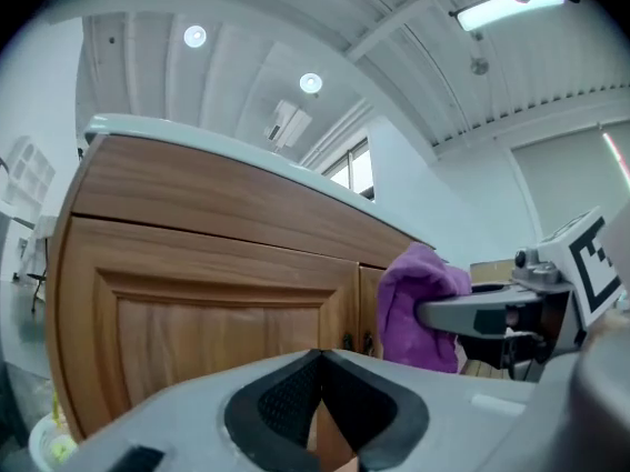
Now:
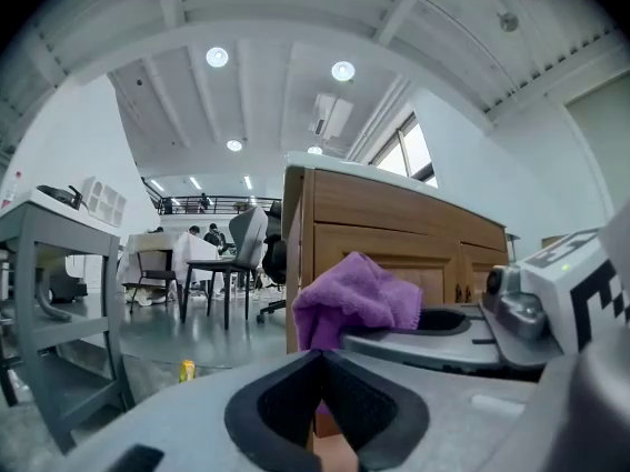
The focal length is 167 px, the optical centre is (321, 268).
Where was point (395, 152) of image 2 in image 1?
[341, 172]
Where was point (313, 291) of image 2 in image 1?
moved
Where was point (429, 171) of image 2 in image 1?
[370, 194]
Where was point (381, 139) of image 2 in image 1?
[331, 157]
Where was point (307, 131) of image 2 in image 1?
[261, 135]
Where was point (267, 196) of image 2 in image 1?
hidden
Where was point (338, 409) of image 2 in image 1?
on the gripper
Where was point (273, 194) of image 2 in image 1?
hidden
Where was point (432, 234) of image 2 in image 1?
[300, 248]
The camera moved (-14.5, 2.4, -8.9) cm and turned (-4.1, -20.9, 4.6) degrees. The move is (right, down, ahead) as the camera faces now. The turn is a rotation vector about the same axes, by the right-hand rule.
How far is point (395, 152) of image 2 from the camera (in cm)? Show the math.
In image 1: (341, 172)
Lens distortion: too large to triangulate
Depth by eye ≈ 396.3 cm
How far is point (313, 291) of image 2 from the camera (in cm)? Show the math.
In image 1: it moved, so can't triangulate
Depth by eye ≈ 11.2 cm
